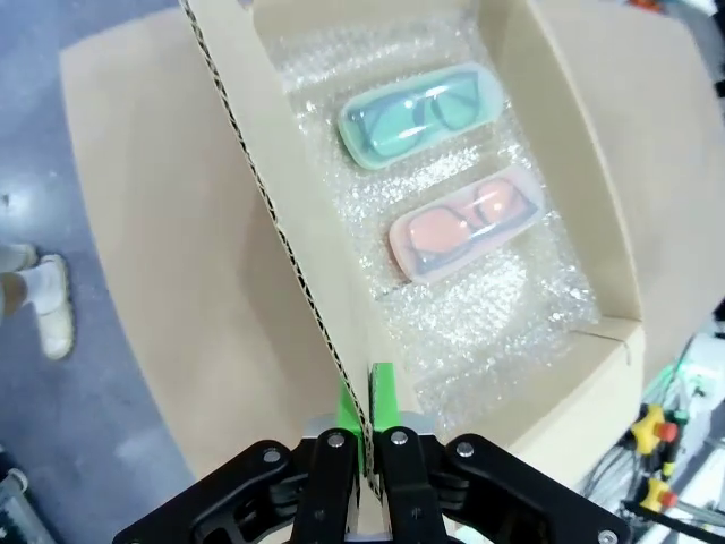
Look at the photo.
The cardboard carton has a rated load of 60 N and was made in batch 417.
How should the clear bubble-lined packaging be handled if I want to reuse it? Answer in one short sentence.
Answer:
Lift it gently and avoid squeezing or puncturing the bubbles.
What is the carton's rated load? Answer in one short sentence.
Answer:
The carton's rated load is 60 N.
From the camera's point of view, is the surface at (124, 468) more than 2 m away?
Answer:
no
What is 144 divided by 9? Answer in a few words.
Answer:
It is 16.
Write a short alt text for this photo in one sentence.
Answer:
A robot gripper pinches the wall of an open carton holding two pairs of glasses in cases on bubble wrap.
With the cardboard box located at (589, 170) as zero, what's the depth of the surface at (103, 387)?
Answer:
~0.687 m
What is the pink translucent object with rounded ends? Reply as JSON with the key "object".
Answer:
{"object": "glasses case"}
